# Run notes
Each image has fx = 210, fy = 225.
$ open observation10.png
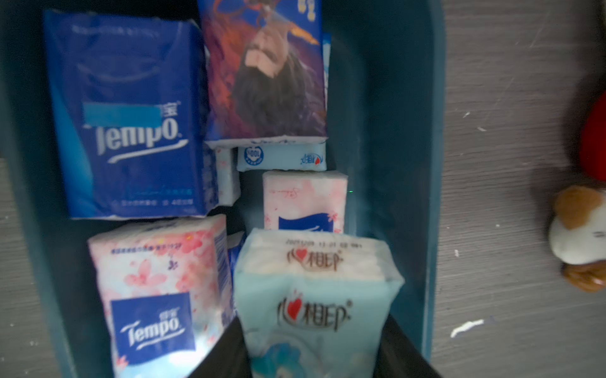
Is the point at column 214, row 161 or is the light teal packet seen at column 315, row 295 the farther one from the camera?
The point at column 214, row 161.
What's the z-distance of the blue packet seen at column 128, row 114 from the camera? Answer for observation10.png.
About 3.2 inches.
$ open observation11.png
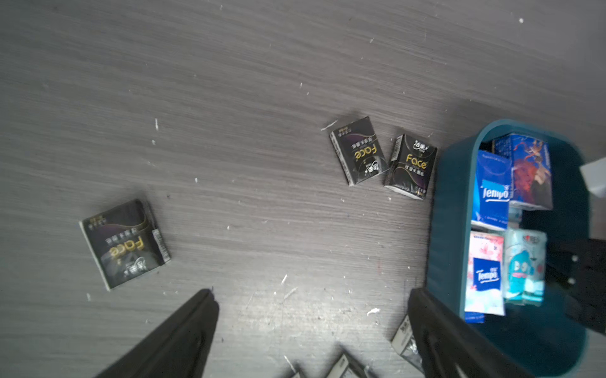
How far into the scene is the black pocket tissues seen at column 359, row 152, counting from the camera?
About 9.3 inches.
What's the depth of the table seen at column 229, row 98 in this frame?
About 9.3 inches.
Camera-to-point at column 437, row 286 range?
About 9.5 inches.
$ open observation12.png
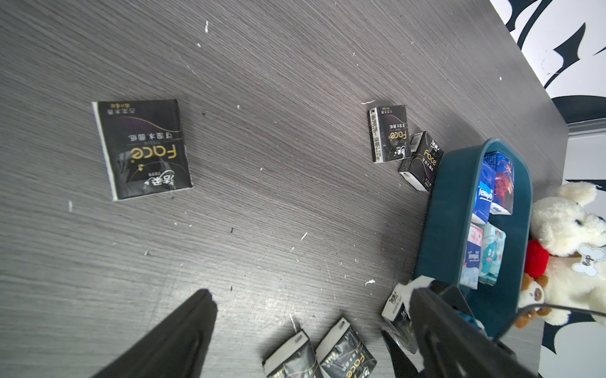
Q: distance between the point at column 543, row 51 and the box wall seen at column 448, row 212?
About 20.6 inches.
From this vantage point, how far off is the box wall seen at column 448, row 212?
About 10.9 inches.
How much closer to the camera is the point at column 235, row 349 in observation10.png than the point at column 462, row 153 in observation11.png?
6.4 inches.
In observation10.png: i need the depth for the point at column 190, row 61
About 3.2 inches.
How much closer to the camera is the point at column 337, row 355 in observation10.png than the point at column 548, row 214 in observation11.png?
7.8 inches.
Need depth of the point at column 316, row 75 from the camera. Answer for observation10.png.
About 3.4 inches.
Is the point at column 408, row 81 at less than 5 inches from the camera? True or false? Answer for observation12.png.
False.
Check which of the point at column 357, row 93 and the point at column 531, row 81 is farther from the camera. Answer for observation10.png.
The point at column 531, row 81.
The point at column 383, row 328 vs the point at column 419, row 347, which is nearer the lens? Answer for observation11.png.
The point at column 419, row 347.
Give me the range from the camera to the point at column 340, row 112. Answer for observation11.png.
About 10.3 inches.
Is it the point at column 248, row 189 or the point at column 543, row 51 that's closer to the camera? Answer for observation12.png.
The point at column 248, row 189.
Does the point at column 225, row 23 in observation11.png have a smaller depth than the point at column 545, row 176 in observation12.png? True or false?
True.
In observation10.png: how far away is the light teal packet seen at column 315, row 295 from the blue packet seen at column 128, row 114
About 3.6 inches.
